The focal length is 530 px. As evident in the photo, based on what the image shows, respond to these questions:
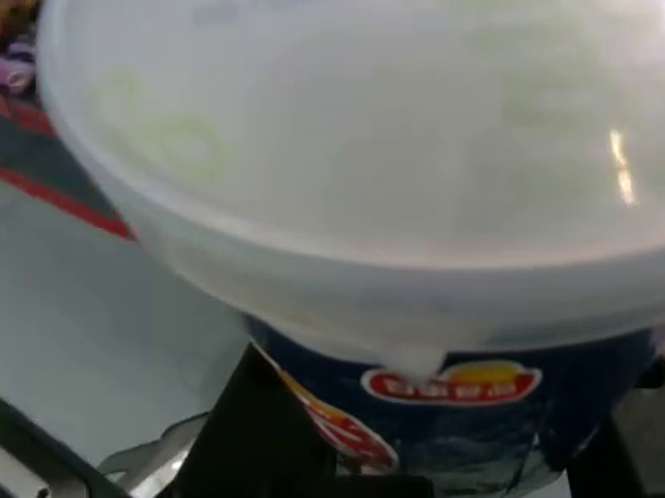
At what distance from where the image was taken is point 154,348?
1.272 metres

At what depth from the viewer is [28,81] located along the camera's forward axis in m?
0.968

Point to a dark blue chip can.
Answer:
(463, 199)

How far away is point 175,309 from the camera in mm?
1291

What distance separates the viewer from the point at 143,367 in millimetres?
1262

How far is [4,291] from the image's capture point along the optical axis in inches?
56.69

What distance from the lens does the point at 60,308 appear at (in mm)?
1377

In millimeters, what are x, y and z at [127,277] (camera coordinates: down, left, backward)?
(69, 492, -1357)

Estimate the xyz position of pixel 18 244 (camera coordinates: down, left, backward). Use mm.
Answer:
(-10, 807, -1485)

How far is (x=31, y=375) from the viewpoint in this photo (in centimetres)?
132.0

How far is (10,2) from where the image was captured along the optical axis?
1045 millimetres
